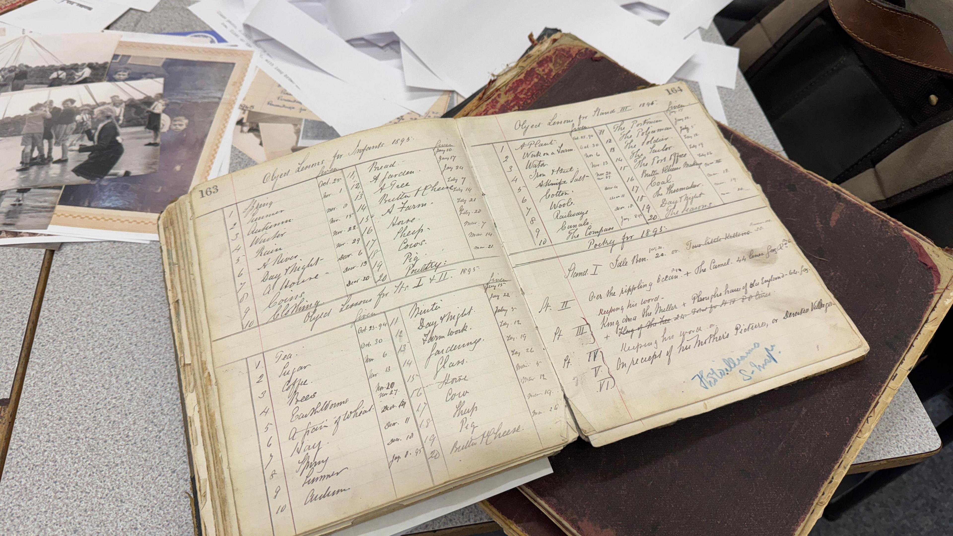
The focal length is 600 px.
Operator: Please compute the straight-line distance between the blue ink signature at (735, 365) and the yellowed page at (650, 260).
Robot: Roughly 10.5 cm in a straight line.
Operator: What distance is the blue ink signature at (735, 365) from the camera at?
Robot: It's roughly 46.2 cm from the lens.
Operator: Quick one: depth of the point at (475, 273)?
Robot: Roughly 46.1 cm from the viewpoint.
